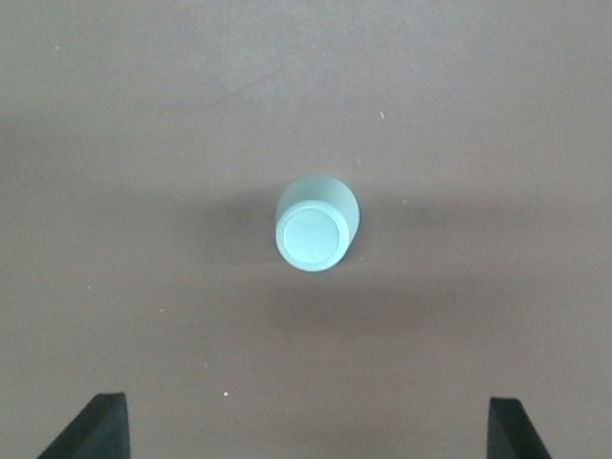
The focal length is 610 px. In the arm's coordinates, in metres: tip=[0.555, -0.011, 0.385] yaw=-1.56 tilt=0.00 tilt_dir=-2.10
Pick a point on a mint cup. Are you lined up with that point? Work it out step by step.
Mint cup: pixel (317, 223)
Going straight down, the gripper lands at: (336, 221)
Error right in the image ≈ -0.014 m
Error up in the image ≈ 0.000 m
Image right, in the arm's axes = (cos(yaw), sin(yaw)) = (cos(-1.56), sin(-1.56)) = (0.011, -1.000)
Image up, in the arm's axes = (-sin(yaw), cos(yaw)) = (1.000, 0.011)
Move = error right × image right + error up × image up = -0.014 × (0.011, -1.000) + 0.000 × (1.000, 0.011) = (0.000, 0.014) m
Goal = tip + move = (0.555, -0.011) + (0.000, 0.014) = (0.555, 0.003) m
Distance to move = √(0.000² + 0.014²) = 0.014 m
Lined up (within 0.02 m)? 0.014 < 0.02, so yes
